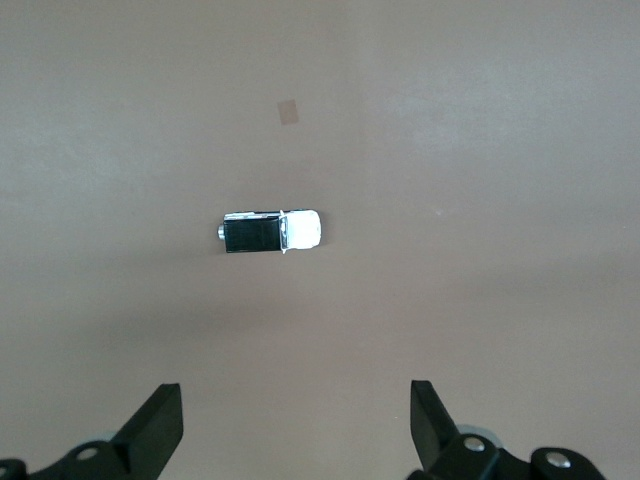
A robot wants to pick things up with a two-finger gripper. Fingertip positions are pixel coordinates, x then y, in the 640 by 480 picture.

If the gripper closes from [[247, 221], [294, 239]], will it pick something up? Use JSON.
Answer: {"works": false, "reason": "too_narrow"}

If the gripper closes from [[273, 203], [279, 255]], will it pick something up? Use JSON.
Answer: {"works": true}

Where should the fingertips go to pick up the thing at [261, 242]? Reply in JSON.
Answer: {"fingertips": [[269, 205], [272, 254]]}

